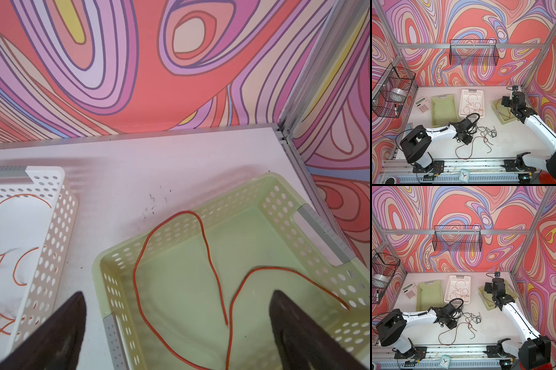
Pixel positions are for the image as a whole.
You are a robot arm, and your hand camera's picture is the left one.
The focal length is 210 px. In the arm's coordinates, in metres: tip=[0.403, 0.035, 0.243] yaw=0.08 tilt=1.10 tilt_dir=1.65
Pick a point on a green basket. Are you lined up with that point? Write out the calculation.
Green basket: pixel (239, 199)
Spot straight below the gripper: (172, 331)
Offset right in the image ≈ 0.109 m
Offset up in the image ≈ 0.163 m
Image right, in the arm's axes = (cos(yaw), sin(yaw)) = (cos(0.08), sin(0.08)) = (0.997, 0.080)
Image up, in the arm's axes = (-sin(yaw), cos(yaw)) = (-0.080, 0.997)
Move = offset right * image right + offset up * image up = 0.109 * (0.997, 0.080) + 0.163 * (-0.080, 0.997) = (0.096, 0.171) m
Target = tip + move = (0.403, 0.035) + (0.096, 0.171) = (0.499, 0.206) m
Distance to move = sqrt(0.096^2 + 0.171^2) = 0.196 m
Lined up (within 0.02 m)? 0.196 >= 0.02, so no
